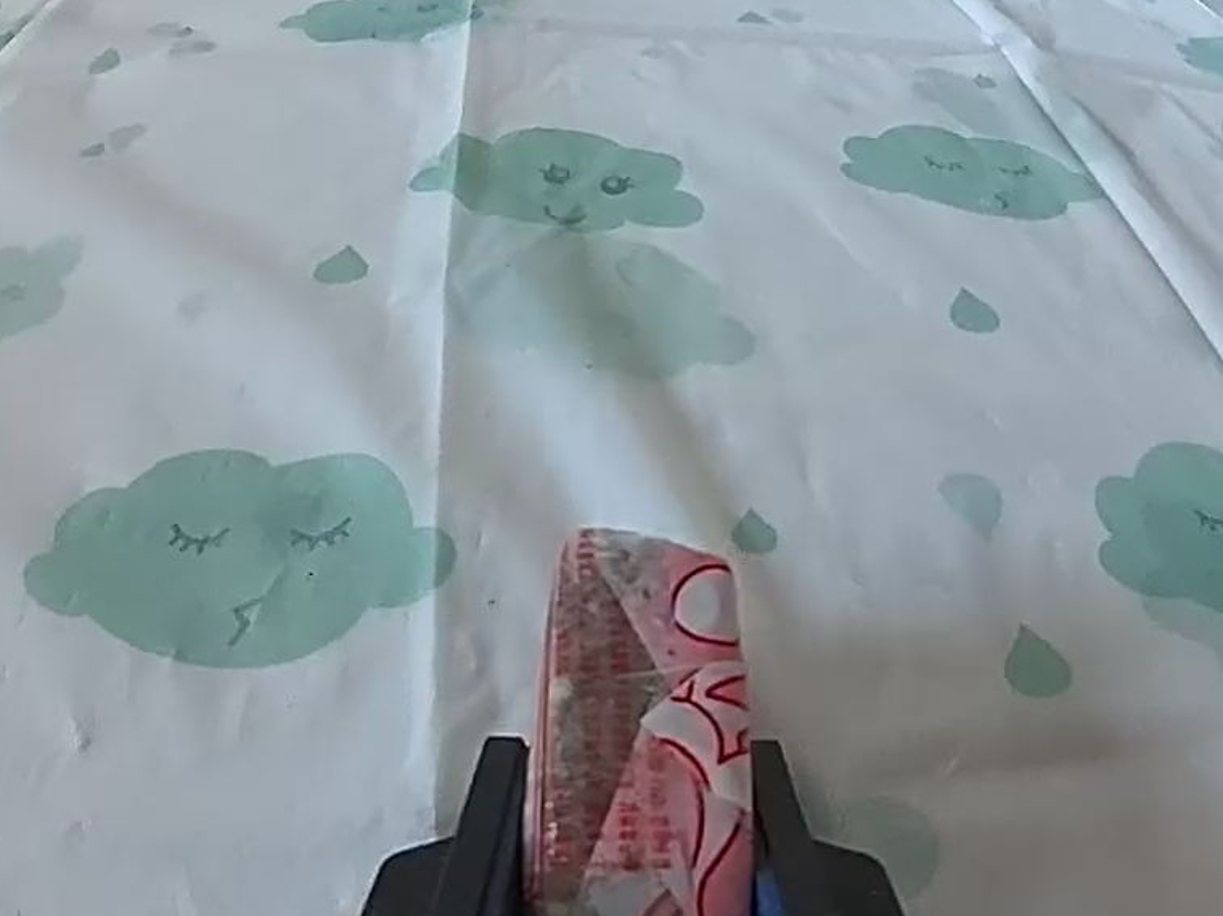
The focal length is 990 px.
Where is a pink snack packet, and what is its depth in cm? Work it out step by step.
Pixel: (640, 773)
Edges: (532, 765), (749, 765)
Apparent size = 749 - 532 = 217 px
Real size ~ 2.2 cm
Distance from the camera = focal length * real size / apparent size = 990 * 2.2 / 217 = 10.0 cm
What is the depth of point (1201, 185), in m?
0.25
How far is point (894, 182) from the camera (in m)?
0.23
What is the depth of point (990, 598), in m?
0.15
